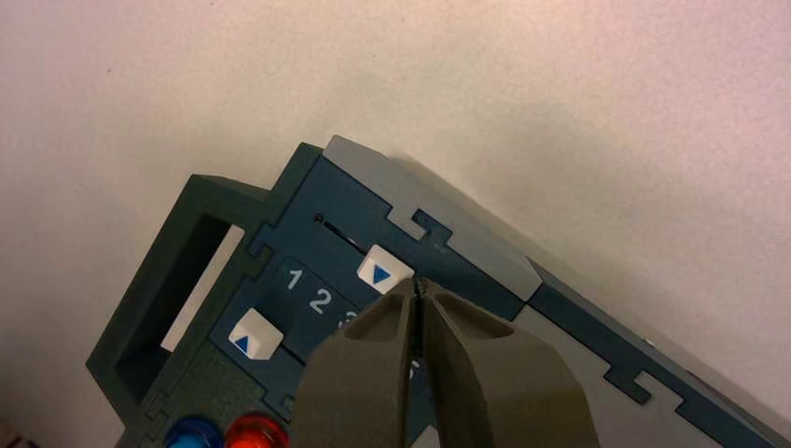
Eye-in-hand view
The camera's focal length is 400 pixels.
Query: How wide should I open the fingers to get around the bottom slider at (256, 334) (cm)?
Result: 2.0 cm
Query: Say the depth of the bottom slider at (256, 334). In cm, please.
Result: 16.0 cm
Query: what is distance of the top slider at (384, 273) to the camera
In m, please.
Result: 0.157 m
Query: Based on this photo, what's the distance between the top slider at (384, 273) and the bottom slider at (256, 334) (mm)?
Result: 58 mm
